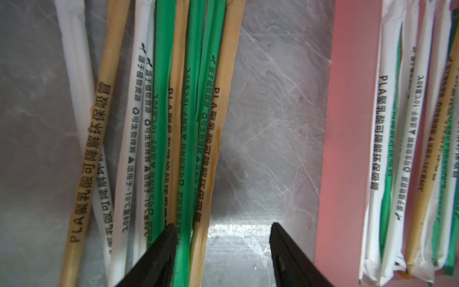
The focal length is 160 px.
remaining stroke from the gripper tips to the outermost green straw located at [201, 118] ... 0.047 meters
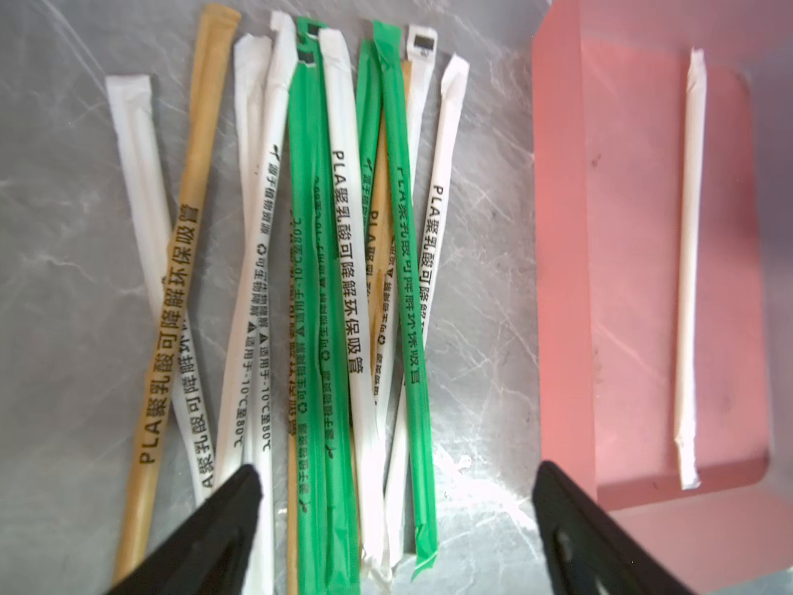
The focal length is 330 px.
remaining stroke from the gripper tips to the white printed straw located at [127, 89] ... 0.092 meters
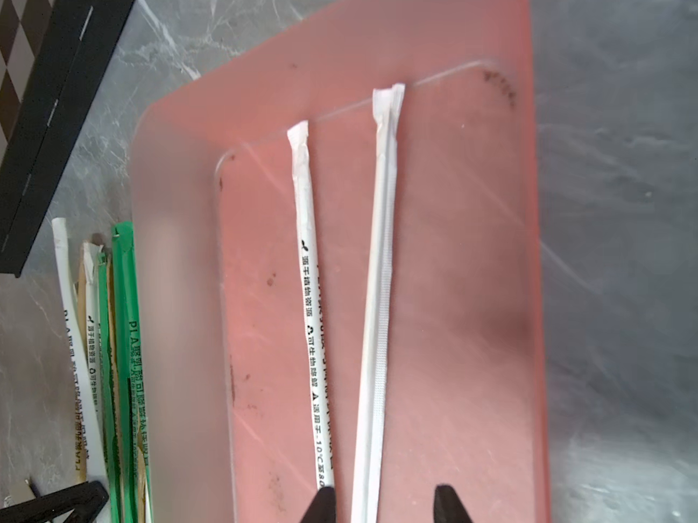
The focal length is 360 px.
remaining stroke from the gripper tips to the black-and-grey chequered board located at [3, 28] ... 0.254 meters
